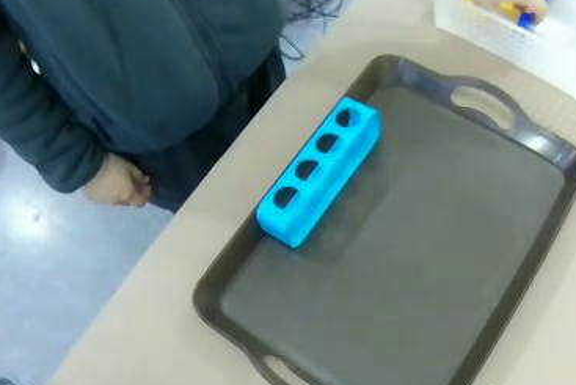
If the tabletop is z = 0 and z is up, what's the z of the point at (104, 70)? 13.7 centimetres
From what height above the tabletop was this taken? 57.1 centimetres
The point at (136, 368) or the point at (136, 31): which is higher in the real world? the point at (136, 31)
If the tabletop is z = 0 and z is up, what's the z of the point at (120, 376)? 0.0 centimetres
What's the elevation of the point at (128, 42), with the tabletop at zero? 14.8 centimetres
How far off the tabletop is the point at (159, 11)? 16.1 centimetres
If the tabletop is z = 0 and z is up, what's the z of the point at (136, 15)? 17.5 centimetres
